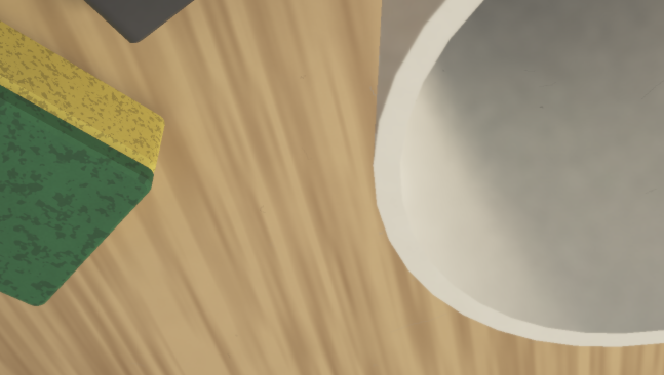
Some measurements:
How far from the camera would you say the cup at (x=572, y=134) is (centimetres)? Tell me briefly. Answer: 13.7 centimetres from the camera.
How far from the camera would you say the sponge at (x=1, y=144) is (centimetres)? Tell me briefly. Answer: 18.1 centimetres from the camera.
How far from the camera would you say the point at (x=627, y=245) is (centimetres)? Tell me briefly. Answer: 12.0 centimetres from the camera.
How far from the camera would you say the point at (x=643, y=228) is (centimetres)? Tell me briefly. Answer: 12.1 centimetres from the camera.
